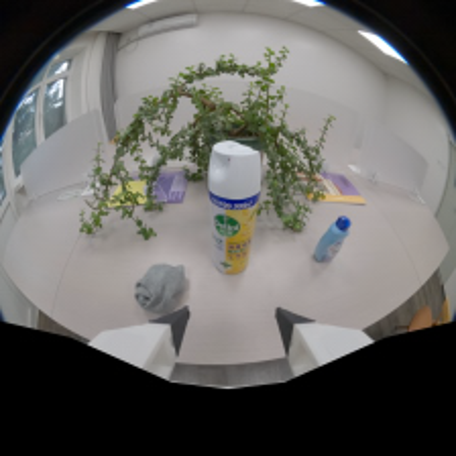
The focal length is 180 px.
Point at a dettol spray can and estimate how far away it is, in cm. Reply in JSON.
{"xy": [235, 169], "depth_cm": 17.5}
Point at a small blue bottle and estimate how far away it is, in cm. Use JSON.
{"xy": [330, 241], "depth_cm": 28.2}
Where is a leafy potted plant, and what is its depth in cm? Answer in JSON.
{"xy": [259, 123], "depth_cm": 31.3}
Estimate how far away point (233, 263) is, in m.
0.285
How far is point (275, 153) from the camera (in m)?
0.347
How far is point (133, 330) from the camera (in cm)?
8.0
